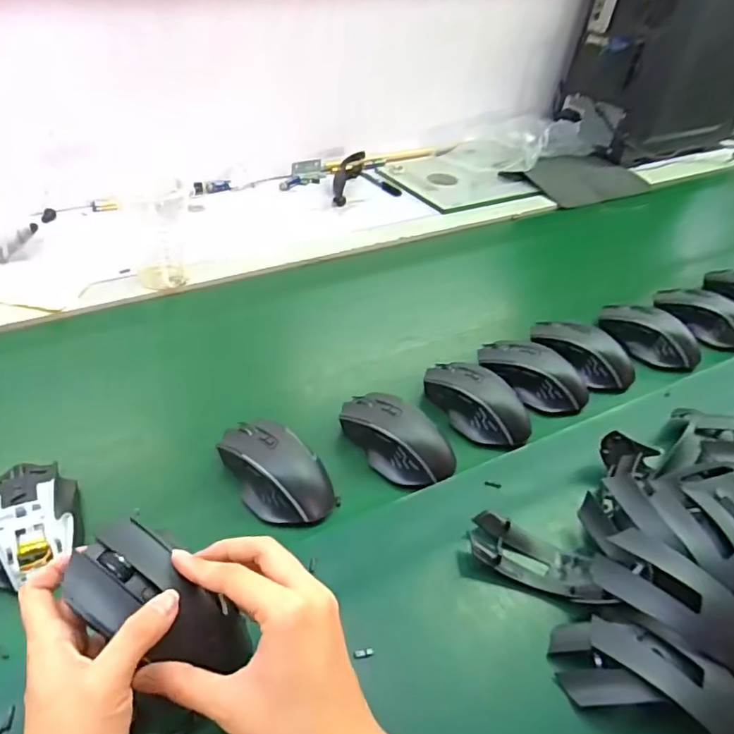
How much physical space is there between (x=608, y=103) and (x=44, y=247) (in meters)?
1.048

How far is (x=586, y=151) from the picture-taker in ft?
3.978

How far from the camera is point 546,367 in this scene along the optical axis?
0.613 meters

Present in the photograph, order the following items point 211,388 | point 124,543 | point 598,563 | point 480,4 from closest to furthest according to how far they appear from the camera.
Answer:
point 124,543, point 598,563, point 211,388, point 480,4

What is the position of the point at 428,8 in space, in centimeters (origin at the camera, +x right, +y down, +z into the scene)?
(9.6, -61.3, 101.5)

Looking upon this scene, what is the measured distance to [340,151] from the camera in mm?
1062

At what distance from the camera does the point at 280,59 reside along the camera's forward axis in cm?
91.3

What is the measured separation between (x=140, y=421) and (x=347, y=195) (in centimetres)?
51.5

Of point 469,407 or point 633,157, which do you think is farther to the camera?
point 633,157

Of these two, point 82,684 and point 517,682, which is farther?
point 517,682

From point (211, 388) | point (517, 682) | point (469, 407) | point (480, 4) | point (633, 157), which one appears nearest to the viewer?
point (517, 682)

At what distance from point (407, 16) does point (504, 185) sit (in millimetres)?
330

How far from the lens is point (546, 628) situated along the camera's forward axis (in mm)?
401

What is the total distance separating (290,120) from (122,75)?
0.280 m

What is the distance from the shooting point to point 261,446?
466 mm

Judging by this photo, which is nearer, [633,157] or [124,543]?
[124,543]

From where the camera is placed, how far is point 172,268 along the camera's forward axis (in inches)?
27.23

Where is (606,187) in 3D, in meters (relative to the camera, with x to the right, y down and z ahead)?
(0.427, -0.322, 1.103)

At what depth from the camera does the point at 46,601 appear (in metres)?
0.280

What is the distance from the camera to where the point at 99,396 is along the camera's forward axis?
33.14 inches

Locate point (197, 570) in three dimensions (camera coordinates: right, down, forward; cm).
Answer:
(-9.3, 11.0, 28.7)

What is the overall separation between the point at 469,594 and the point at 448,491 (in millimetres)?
95

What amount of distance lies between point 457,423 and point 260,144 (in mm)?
636
